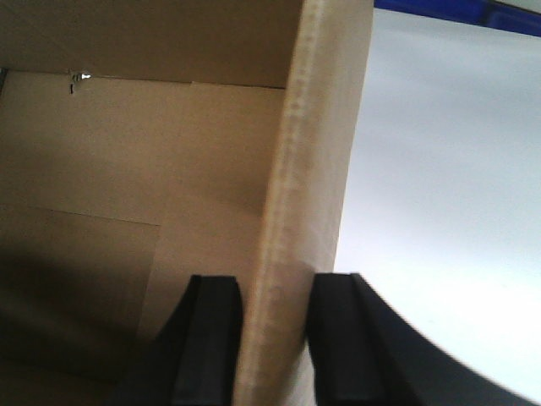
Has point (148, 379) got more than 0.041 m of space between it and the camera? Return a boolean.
True
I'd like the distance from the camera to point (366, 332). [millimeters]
Approximately 86 mm.
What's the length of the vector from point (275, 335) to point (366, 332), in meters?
Looks like 0.019 m.
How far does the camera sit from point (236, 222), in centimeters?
Somewhere near 33.7 cm.
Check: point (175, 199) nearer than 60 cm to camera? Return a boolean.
True
